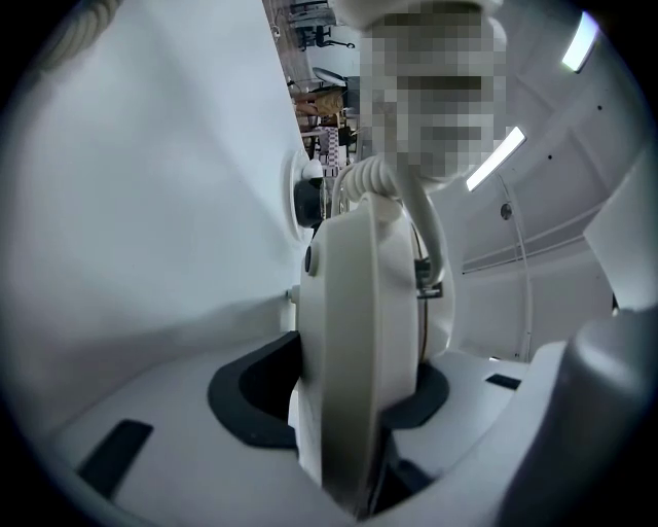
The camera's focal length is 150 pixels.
Q: how far away is the spot at pixel [344, 135] from the spot at pixel [336, 138]
[A] 2.41 metres
[B] 0.23 metres
[C] 0.50 metres
[D] 1.10 metres
A: [C]
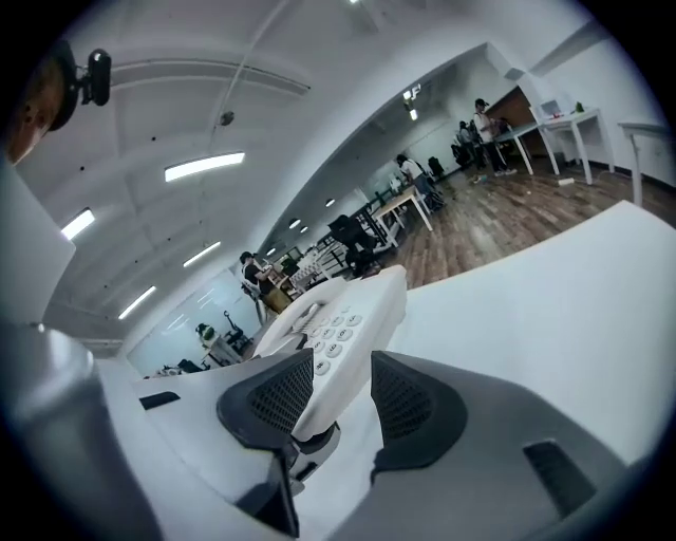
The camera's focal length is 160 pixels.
Q: how far away is the spot at pixel [286, 129] from the phone located at [339, 316]
[A] 2.00 metres
[B] 2.80 metres
[C] 1.43 metres
[D] 3.92 metres
A: [D]
